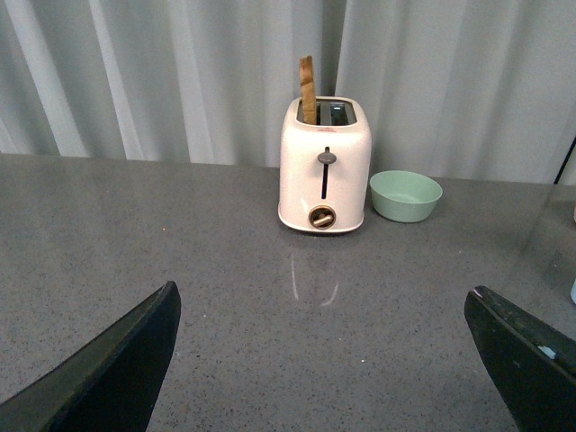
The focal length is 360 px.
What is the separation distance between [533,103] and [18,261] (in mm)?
891

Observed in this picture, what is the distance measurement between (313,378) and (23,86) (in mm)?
830

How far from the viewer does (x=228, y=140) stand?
0.764 m

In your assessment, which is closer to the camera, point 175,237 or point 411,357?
point 411,357

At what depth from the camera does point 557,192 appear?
71.0 cm

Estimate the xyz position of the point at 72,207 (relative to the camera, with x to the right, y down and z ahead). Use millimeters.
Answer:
(-383, -24, 634)

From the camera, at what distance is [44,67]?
69.2 cm

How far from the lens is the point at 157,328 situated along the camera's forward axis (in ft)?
0.282

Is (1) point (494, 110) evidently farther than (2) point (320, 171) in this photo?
Yes

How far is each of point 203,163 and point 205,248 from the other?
329 millimetres

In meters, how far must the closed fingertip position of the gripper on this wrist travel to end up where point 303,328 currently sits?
0.319

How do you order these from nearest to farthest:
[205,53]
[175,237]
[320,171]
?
[320,171] < [175,237] < [205,53]

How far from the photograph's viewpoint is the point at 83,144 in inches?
31.37

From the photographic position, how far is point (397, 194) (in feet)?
2.195

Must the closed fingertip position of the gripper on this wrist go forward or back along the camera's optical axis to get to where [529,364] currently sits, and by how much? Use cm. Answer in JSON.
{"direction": "back", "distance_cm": 2.5}

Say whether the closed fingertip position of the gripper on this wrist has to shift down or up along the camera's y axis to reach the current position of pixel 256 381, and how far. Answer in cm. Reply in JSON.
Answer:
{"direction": "down", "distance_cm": 13.4}

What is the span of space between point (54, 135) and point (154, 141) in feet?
0.731

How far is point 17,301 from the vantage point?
1.426 ft

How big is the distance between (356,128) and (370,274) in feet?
0.664

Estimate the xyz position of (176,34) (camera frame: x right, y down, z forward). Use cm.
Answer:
(-20.0, -33.7, 64.4)

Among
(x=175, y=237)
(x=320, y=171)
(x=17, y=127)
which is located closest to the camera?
(x=320, y=171)

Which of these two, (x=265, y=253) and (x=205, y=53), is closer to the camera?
(x=265, y=253)

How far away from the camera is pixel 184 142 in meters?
0.787

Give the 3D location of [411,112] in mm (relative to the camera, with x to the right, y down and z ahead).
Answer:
(238, -207, 686)

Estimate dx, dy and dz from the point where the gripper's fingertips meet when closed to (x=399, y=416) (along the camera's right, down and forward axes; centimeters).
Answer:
(9.0, 15.3, 21.6)

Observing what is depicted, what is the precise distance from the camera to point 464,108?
26.77 inches

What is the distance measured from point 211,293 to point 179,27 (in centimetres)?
48.2
